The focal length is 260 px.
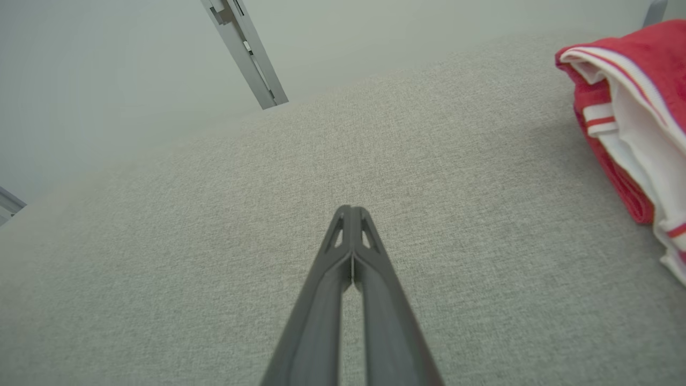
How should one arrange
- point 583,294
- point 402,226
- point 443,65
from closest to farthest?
point 583,294, point 402,226, point 443,65

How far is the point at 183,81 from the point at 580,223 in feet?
2.547

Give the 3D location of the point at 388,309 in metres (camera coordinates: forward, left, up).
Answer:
(0.062, -0.011, -0.028)

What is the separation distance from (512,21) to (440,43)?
16.9 centimetres

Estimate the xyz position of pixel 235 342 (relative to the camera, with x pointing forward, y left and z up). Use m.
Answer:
(0.154, 0.064, -0.090)

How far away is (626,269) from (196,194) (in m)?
0.337

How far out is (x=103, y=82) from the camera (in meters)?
0.624

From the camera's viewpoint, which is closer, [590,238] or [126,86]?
[590,238]

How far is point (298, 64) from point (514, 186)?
602mm

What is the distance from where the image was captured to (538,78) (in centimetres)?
24.9

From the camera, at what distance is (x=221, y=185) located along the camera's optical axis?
10.81 inches

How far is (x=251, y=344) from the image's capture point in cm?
15.1

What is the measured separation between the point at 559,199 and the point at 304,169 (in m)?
0.190

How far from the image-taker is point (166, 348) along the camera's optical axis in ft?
0.545

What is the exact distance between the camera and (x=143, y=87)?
2.098ft

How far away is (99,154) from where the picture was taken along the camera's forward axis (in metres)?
0.765

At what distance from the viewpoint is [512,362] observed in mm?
114

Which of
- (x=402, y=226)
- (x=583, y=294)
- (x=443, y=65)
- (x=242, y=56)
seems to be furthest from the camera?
(x=242, y=56)

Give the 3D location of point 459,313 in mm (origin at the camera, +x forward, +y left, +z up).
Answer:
(132, -59, -62)

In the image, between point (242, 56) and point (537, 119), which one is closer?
point (537, 119)

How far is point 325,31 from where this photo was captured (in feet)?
1.952

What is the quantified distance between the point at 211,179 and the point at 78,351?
0.179m
